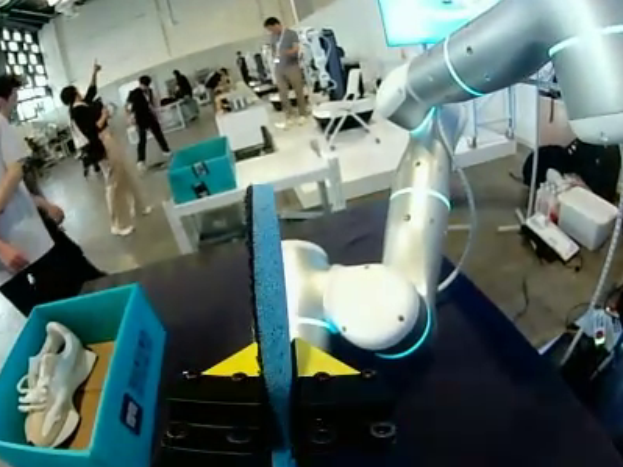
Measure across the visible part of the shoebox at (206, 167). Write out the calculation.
Real span ≈ 29.1 cm
Edge pixels: (169, 178), (234, 160)
Span in the image = √((234 − 169)² + (178 − 160)²) = 67 px
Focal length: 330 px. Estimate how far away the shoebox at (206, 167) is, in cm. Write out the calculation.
Depth = focal length × real span ÷ span in the image = 330 × 29.1 ÷ 67 = 143.3 cm
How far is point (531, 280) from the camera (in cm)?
141.1
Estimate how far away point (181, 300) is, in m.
0.745
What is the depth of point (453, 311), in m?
0.534
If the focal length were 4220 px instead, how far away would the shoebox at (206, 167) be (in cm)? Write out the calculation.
Depth = focal length × real span ÷ span in the image = 4220 × 29.1 ÷ 67 = 1832.9 cm
